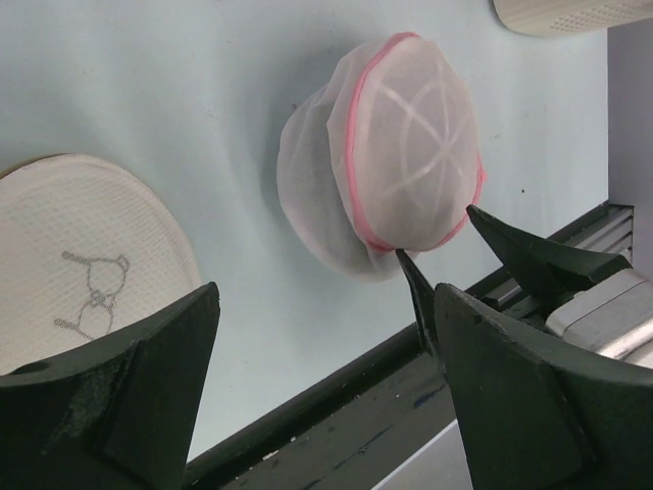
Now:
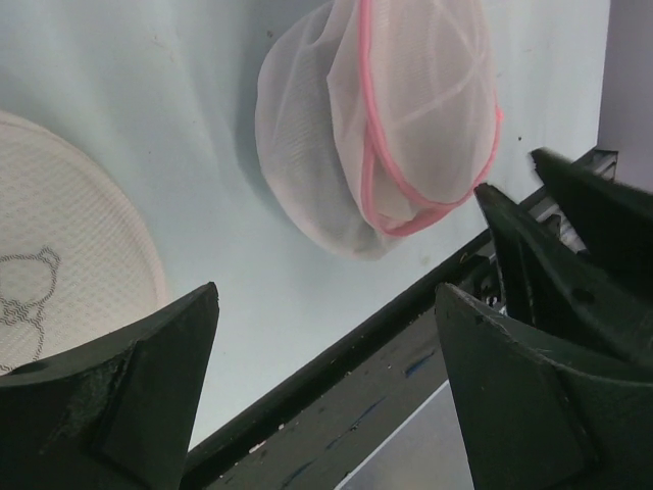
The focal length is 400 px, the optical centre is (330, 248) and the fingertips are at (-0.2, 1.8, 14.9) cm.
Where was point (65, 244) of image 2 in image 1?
[134, 254]
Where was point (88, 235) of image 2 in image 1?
[149, 249]
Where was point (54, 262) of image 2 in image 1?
[125, 266]
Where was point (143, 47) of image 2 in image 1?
[198, 115]
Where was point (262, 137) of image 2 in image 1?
[281, 177]
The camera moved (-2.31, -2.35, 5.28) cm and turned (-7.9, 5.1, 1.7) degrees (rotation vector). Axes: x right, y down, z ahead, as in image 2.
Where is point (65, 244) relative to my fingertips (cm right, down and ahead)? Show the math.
Match in image 1: (134, 254)
Lens distortion: small
Without the rotation = (134, 254) rotated by (7.9, -5.1, -1.7) degrees = (86, 204)
Shift in y = 204 - 244 = -40 px
Pixels from centre = 204 - 248 = -44 px
Depth = (focal length · move down - pixels from centre · move ahead) / shift = (400 · (-2.35) - (-44) · 5.28) / (-40) = (-940 - (-232.32)) / (-40) = -707.68 / (-40) = 17.7 cm
Right of the camera = (x - centre x) · depth / focal length = (65 - 330) · 17.7 / 400 = -11.7 cm
Down from the camera = (y - centre y) · depth / focal length = (244 - 248) · 17.7 / 400 = -0.2 cm
Offset = (right, down, depth) - fingertips = (-11.7, -0.2, 17.7) - (-0.2, 1.8, 14.9) = (-11.5, -2.0, 2.8) cm
Is that point where the fingertips would close? no
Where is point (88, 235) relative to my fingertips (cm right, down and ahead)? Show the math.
Match in image 1: (149, 249)
Lens distortion: small
Without the rotation = (149, 249) rotated by (7.9, -5.1, -1.7) degrees = (102, 198)
Shift in y = 198 - 235 = -37 px
Pixels from centre = 198 - 248 = -50 px
Depth = (focal length · move down - pixels from centre · move ahead) / shift = (400 · (-2.35) - (-50) · 5.28) / (-37) = (-940 - (-264)) / (-37) = -676 / (-37) = 18.3 cm
Right of the camera = (x - centre x) · depth / focal length = (88 - 330) · 18.3 / 400 = -11.1 cm
Down from the camera = (y - centre y) · depth / focal length = (235 - 248) · 18.3 / 400 = -0.6 cm
Offset = (right, down, depth) - fingertips = (-11.1, -0.6, 18.3) - (-0.2, 1.8, 14.9) = (-10.9, -2.4, 3.4) cm
Is that point where the fingertips would close? no
